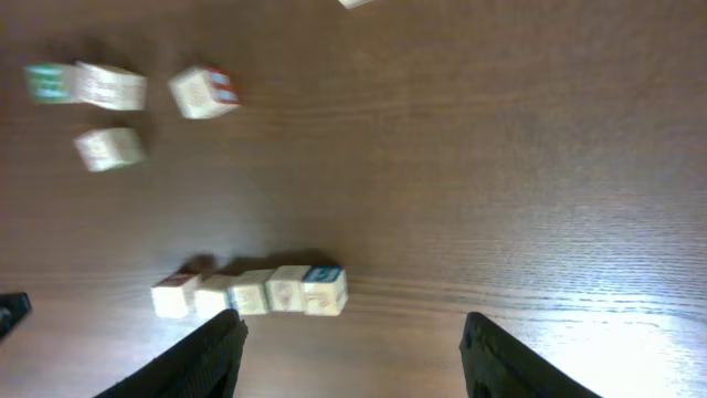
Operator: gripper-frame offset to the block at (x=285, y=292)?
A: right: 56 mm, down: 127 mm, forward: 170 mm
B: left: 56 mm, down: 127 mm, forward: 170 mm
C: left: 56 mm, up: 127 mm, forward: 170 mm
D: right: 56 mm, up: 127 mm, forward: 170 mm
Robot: B
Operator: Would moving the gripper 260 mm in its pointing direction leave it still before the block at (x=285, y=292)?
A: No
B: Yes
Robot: A
